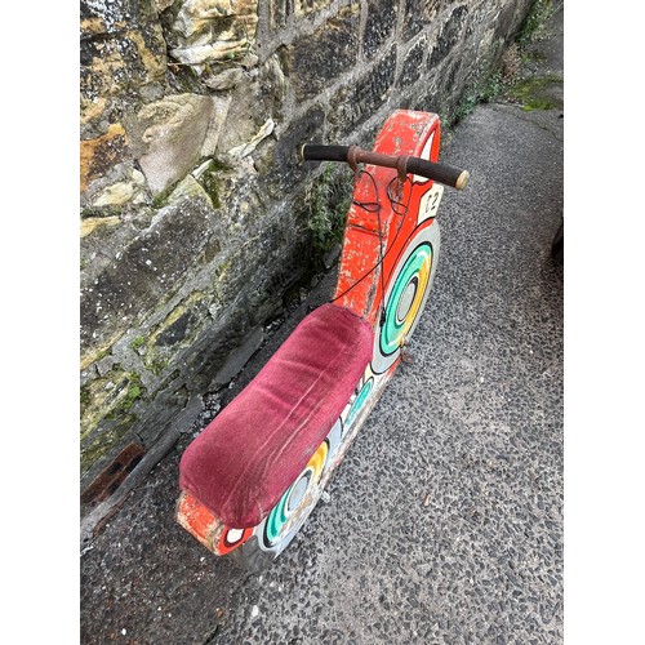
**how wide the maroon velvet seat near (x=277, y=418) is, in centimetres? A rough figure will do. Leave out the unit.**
19

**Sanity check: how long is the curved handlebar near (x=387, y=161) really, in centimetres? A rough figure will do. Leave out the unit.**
37

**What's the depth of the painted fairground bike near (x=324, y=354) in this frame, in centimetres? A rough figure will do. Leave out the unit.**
149

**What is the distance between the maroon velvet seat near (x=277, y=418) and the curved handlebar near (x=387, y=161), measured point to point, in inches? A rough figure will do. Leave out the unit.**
24

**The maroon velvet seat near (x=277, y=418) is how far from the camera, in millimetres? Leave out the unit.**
1380

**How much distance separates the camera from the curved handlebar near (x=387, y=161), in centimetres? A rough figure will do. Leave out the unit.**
146

